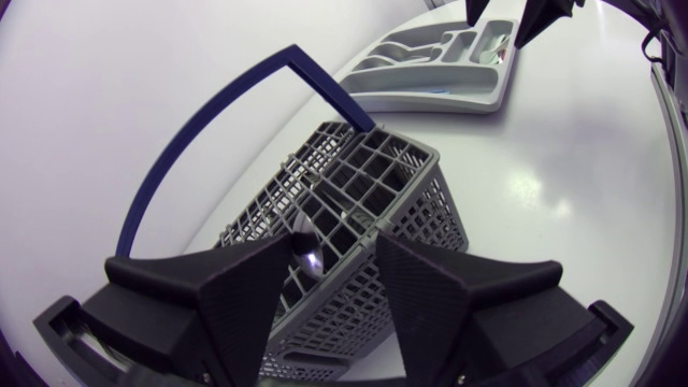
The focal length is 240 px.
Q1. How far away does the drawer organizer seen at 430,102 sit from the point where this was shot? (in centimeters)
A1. Approximately 30.5 cm.

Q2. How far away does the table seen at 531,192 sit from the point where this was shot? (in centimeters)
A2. Approximately 17.5 cm.

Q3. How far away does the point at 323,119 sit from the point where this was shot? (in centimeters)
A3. Approximately 57.8 cm.

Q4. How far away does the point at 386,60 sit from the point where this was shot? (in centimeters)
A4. Approximately 48.7 cm.

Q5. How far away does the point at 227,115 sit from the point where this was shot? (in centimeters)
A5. Approximately 65.9 cm.

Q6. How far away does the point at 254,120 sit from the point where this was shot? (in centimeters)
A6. Approximately 70.6 cm.

